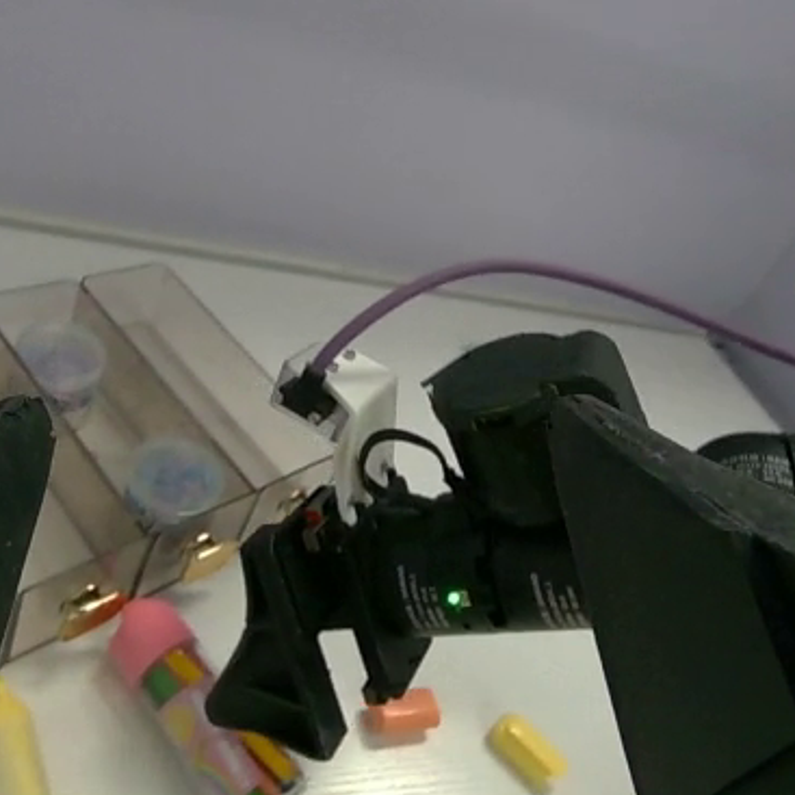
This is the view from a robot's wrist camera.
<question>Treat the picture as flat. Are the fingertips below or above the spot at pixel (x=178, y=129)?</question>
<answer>below</answer>
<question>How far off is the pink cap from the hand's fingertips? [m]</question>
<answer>about 0.35 m</answer>
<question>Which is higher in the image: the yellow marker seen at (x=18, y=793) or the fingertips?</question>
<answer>the fingertips</answer>
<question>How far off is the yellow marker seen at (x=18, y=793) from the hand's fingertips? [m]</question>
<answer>about 0.35 m</answer>
